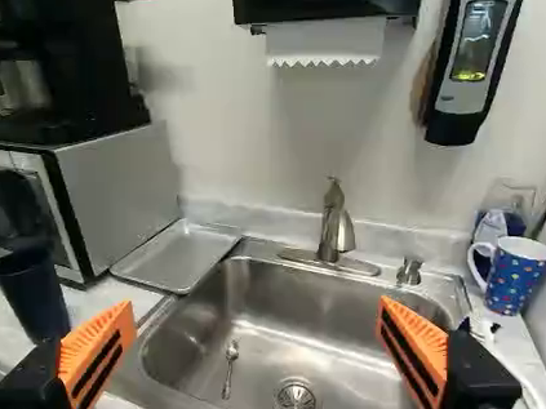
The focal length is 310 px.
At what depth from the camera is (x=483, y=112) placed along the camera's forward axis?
578 mm

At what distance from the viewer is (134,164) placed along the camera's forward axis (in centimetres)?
75.5

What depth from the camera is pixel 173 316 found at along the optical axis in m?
0.612

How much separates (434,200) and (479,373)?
0.700 m

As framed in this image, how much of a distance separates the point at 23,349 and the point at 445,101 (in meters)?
0.888

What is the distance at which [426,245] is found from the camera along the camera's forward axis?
753 mm

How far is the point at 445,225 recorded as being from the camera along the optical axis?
75.2 cm

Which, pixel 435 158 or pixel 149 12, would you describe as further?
pixel 149 12

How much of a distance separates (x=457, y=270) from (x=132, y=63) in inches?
38.64

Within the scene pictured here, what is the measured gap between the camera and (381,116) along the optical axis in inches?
28.18

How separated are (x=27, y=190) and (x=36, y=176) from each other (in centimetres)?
5.1

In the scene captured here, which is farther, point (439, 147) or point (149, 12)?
point (149, 12)

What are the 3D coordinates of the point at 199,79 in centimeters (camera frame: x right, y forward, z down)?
(-19.0, 81.8, -31.8)

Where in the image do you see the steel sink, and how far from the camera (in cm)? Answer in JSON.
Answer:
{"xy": [359, 365], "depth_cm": 70.8}

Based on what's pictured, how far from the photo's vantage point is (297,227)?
2.775 feet

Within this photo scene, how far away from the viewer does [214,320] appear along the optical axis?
77.6 centimetres

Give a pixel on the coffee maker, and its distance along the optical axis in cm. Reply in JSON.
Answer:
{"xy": [53, 43], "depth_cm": 58.4}

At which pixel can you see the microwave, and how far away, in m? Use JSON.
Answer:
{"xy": [123, 199], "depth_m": 0.729}

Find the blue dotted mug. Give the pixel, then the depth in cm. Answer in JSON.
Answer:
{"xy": [519, 276], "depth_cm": 57.8}

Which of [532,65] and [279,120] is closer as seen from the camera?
[532,65]

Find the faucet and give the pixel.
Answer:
(334, 231)

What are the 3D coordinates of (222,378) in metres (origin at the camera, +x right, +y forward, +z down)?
(-0.118, 0.684, 0.413)

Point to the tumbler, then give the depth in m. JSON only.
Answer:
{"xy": [32, 296], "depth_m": 0.469}
